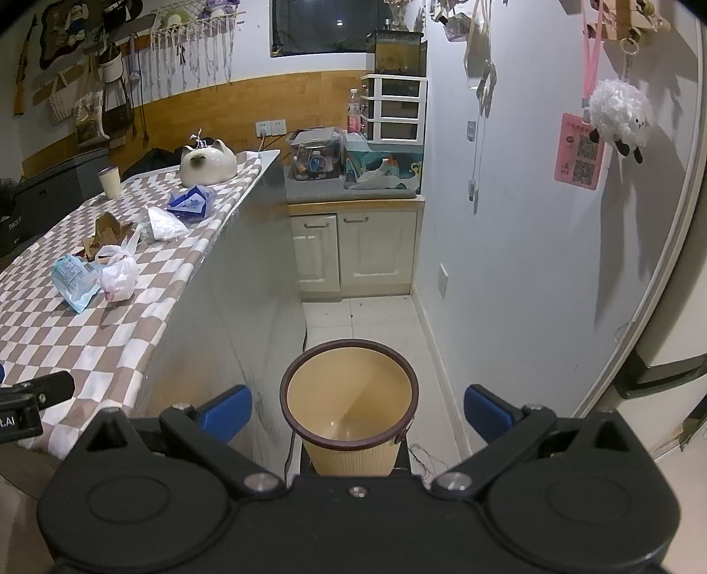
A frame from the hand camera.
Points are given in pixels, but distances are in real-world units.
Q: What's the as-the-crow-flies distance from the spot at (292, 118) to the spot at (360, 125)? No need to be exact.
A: 0.5 metres
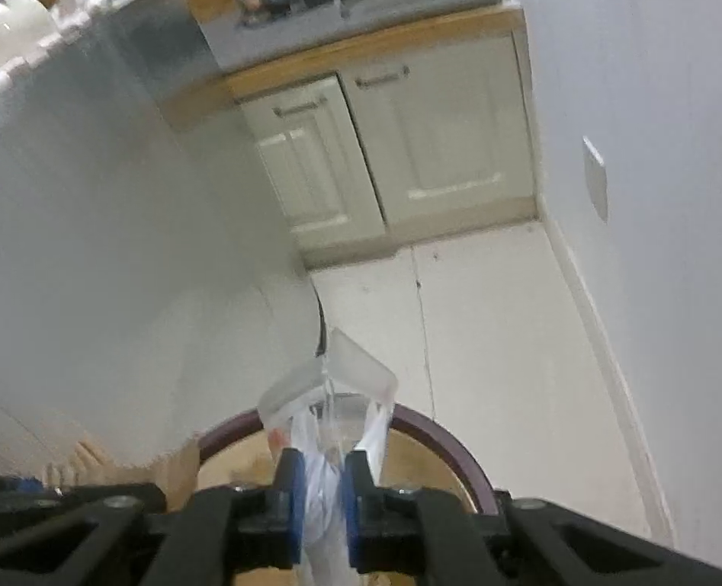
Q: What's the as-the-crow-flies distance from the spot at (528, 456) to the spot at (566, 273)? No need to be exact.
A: 0.4 metres
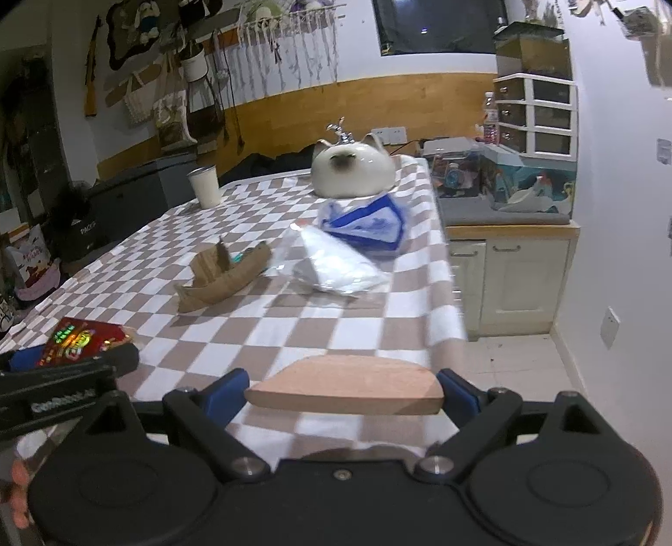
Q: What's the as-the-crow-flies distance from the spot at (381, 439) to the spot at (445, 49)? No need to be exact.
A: 1.7 metres
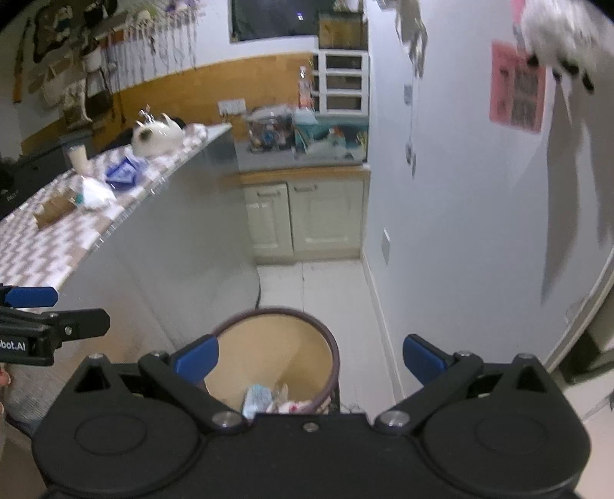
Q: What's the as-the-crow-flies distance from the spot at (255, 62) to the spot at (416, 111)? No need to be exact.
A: 1.2 metres
